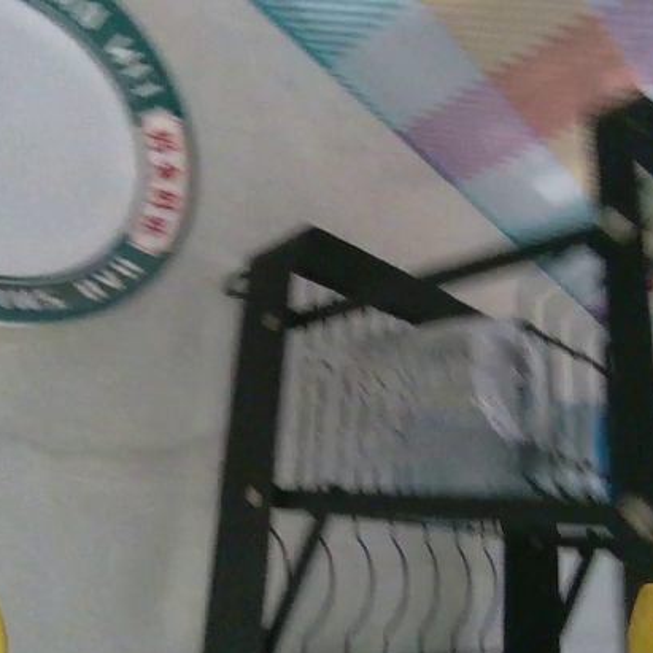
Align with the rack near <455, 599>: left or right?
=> Right
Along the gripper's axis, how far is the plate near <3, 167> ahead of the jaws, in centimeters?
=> 25.1 cm
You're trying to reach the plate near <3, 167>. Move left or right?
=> Left
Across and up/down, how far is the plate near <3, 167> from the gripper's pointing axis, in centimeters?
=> Left by 15.0 cm, up by 3.4 cm
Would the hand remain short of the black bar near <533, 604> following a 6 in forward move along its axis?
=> Yep
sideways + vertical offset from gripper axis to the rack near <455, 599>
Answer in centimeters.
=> Right by 11.3 cm, down by 29.3 cm
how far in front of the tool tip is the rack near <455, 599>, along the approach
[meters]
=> 0.295 m
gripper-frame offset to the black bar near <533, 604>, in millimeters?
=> Right by 165 mm, down by 276 mm, forward by 273 mm
